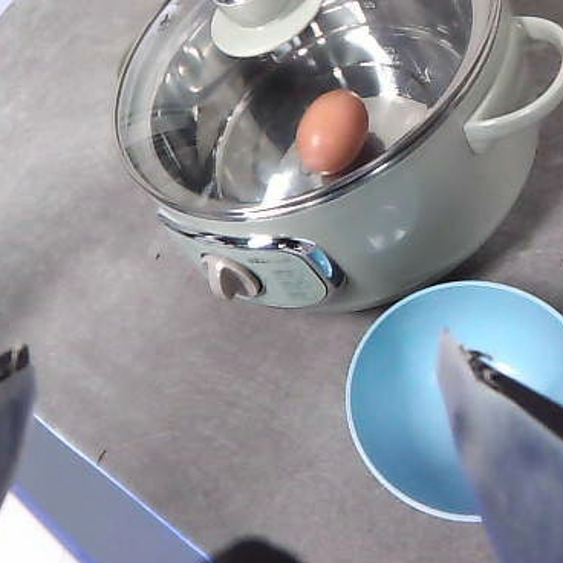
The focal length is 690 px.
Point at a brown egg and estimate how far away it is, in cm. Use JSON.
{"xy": [332, 130], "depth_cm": 41.7}
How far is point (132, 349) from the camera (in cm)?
51.4
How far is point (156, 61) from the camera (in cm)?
45.7
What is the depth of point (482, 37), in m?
0.329
